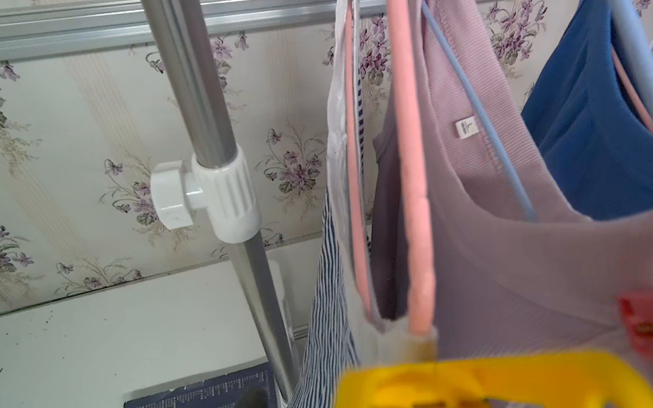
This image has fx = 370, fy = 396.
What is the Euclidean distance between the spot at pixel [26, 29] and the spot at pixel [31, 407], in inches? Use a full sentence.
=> Taking depth into account, the spot at pixel [26, 29] and the spot at pixel [31, 407] are 17.1 inches apart.
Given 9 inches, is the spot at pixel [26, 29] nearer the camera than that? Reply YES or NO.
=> NO
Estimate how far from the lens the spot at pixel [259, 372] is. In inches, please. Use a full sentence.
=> Seen from the camera, the spot at pixel [259, 372] lies at a depth of 20.0 inches.
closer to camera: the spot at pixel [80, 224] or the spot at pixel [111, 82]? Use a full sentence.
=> Measured from the camera, the closer of the spot at pixel [80, 224] and the spot at pixel [111, 82] is the spot at pixel [111, 82].
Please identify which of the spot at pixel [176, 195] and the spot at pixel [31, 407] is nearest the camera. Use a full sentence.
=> Of the spot at pixel [176, 195] and the spot at pixel [31, 407], the one in front from the camera's view is the spot at pixel [176, 195].
